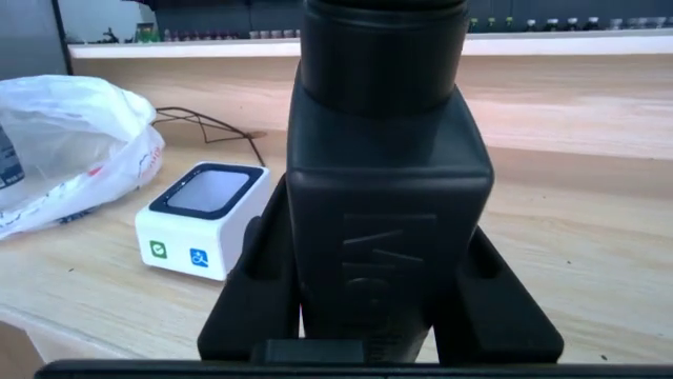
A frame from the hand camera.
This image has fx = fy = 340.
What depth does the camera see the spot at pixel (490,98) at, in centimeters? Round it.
52
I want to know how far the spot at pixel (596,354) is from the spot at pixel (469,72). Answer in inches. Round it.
16
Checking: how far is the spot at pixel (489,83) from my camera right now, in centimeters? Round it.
51
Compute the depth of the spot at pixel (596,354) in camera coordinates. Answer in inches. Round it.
9
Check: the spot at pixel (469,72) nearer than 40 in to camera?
Yes.
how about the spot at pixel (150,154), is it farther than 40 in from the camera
No.
